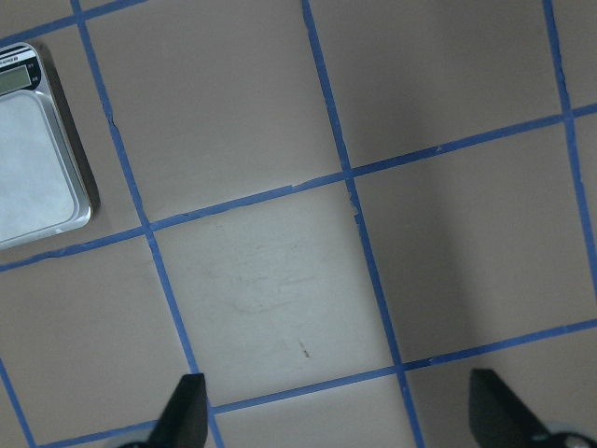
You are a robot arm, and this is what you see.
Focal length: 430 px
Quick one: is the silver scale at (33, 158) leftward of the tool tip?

Yes.

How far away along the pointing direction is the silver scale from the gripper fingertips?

30.8 cm.

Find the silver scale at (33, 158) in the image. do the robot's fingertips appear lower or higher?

Lower.

